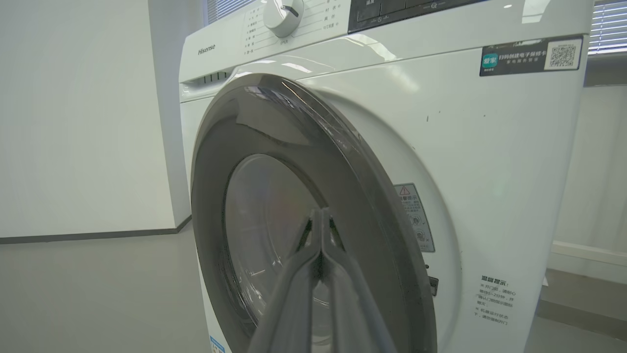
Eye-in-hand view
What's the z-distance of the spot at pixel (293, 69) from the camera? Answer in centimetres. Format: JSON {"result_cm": 29.6}
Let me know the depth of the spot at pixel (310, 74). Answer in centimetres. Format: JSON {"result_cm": 28.2}
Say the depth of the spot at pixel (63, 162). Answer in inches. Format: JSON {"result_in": 51.6}
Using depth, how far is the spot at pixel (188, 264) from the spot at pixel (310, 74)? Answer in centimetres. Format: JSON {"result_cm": 122.0}
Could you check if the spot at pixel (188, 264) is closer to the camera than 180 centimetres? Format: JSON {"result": true}
